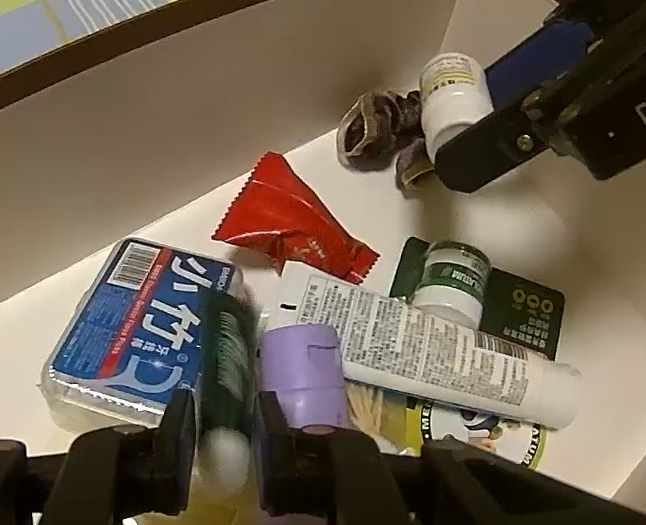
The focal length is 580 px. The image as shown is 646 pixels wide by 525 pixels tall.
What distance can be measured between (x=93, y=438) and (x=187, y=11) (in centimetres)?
15.6

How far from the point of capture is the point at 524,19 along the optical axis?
25.9cm

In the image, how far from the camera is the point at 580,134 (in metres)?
0.121

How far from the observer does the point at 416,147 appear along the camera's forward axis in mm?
278

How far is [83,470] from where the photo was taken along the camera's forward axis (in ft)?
0.260

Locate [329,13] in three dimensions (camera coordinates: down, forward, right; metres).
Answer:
(-0.106, 0.236, 0.005)

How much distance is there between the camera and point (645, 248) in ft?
0.872

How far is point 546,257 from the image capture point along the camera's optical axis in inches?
11.47

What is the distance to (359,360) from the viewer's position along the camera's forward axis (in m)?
0.217

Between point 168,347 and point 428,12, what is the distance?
207 millimetres

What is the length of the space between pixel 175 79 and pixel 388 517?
18.2 cm

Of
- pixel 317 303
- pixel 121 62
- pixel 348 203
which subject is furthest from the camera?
pixel 348 203

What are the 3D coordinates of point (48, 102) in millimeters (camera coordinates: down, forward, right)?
(-54, 174, -90)

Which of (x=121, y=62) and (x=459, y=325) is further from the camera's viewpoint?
(x=459, y=325)

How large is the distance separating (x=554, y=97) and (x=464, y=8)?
178 millimetres

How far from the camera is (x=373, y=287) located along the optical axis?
0.266 meters

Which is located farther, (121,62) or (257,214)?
(257,214)

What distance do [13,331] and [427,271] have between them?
18.2 cm

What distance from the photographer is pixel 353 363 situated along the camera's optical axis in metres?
0.217

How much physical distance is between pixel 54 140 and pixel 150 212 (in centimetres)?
7.6

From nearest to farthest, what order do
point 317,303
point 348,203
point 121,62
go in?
1. point 121,62
2. point 317,303
3. point 348,203

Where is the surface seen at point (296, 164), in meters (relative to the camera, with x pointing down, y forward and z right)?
(-0.050, 0.294, -0.013)
